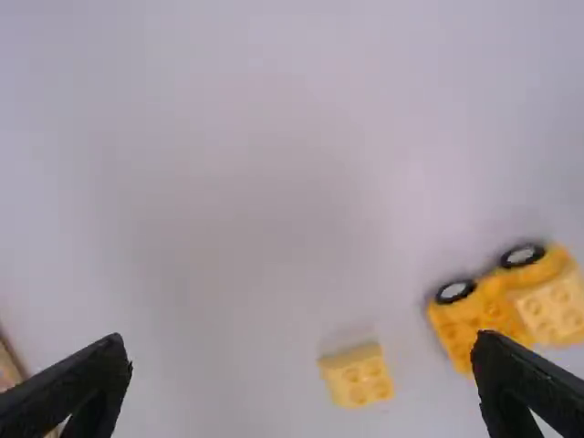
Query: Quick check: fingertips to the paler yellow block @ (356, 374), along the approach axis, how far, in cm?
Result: ~10.2 centimetres
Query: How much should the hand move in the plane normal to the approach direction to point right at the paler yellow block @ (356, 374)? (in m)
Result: 0.038 metres to the right, 0.127 metres down
